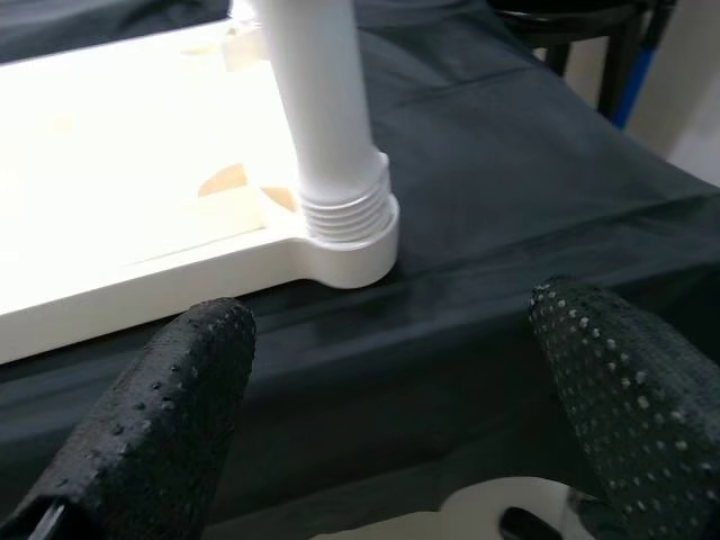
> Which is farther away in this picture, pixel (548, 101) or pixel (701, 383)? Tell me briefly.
Pixel (548, 101).
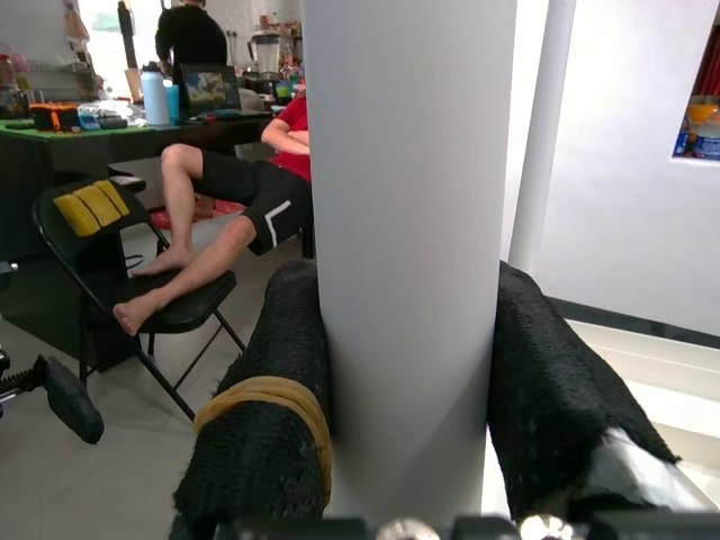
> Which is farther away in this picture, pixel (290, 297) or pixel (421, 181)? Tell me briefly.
Pixel (290, 297).
